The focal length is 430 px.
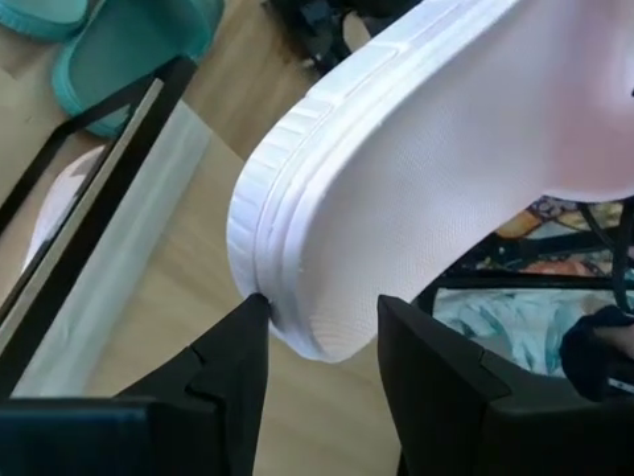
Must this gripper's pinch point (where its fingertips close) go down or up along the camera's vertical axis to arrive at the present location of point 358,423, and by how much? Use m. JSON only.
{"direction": "down", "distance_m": 0.153}

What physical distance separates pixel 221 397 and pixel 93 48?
379 millimetres

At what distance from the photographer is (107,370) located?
0.22 metres

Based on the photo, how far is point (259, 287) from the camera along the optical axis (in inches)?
4.20

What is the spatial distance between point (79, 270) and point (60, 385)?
77 mm

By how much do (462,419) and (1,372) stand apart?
0.483 feet

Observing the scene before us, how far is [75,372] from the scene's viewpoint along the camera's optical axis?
20.7 cm

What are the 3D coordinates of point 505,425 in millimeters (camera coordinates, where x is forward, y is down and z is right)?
(57, 24, 24)

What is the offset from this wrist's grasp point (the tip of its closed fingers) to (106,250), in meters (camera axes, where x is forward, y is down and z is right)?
(0.112, -0.013, -0.116)

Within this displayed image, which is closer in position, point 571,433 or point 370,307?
point 571,433

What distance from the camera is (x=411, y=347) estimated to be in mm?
84

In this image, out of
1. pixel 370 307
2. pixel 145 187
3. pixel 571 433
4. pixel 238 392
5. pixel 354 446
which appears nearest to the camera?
pixel 571 433

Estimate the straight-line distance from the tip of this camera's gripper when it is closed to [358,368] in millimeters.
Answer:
317

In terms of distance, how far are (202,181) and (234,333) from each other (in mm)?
213

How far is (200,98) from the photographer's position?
46.2 centimetres

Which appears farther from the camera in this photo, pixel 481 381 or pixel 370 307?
pixel 370 307

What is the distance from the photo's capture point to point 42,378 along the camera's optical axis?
195 millimetres

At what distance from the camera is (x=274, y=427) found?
0.31 metres

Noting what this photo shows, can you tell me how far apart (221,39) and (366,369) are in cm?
40.1

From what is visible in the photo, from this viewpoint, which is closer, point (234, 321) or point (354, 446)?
point (234, 321)

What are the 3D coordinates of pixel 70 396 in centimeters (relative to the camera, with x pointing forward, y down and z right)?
(20.5, 7.9, -12.3)

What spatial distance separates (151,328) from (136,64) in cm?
25.3

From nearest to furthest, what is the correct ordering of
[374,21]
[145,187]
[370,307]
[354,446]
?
[370,307] → [145,187] → [354,446] → [374,21]

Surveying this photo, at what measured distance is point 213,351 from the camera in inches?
2.82

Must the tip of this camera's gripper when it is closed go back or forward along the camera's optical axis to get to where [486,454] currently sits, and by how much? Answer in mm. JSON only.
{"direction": "back", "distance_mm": 49}

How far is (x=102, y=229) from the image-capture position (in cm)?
17.6

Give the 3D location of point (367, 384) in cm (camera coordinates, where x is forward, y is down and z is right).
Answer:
(41.8, 14.2, 4.9)
